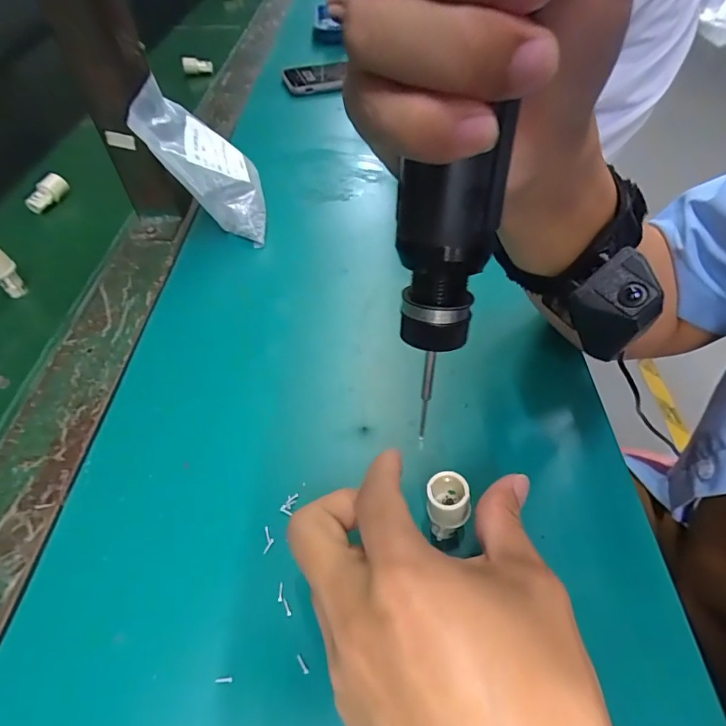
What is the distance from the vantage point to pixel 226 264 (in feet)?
1.236

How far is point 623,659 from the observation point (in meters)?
0.210

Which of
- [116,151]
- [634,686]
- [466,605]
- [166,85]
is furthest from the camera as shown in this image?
[166,85]

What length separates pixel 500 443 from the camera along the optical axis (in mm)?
276

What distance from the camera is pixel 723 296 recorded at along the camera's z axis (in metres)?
0.261

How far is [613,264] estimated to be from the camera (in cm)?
19.5

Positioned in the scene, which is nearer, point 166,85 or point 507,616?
point 507,616

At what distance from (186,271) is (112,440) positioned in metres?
0.153

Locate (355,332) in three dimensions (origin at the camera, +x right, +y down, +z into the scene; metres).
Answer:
(-0.005, -0.022, 0.327)

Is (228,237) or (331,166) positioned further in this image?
(331,166)

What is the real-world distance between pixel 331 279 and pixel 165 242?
14.9cm

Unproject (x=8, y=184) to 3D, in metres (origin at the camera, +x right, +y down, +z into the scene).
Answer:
(-0.401, -0.202, 0.516)

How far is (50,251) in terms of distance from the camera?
0.498 m

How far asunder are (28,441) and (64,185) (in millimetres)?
299

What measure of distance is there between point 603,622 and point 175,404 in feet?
0.868

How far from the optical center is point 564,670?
0.126 metres

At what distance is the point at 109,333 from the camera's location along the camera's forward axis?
0.319m

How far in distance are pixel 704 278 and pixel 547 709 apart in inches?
9.83

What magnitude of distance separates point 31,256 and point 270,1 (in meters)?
0.719

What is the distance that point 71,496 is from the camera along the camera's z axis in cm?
24.4

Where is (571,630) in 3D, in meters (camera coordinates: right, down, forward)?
(0.062, 0.080, 0.137)

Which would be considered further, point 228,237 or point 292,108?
point 292,108

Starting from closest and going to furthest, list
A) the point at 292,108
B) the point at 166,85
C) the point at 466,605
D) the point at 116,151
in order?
the point at 466,605 → the point at 116,151 → the point at 292,108 → the point at 166,85
